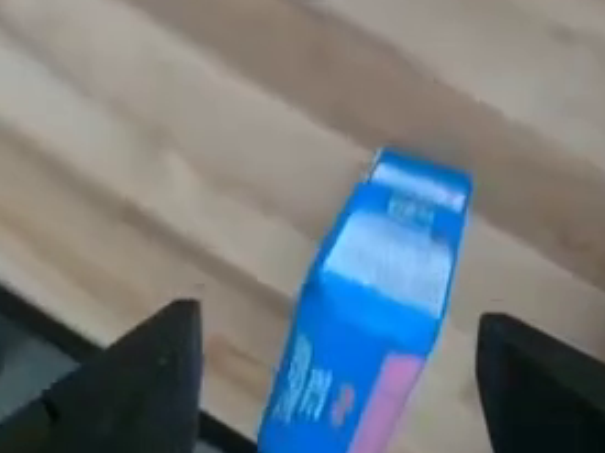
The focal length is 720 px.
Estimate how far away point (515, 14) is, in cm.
27.6
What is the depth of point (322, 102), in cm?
31.4
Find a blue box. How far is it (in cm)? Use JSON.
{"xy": [372, 306], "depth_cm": 20.5}
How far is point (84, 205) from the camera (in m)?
0.376
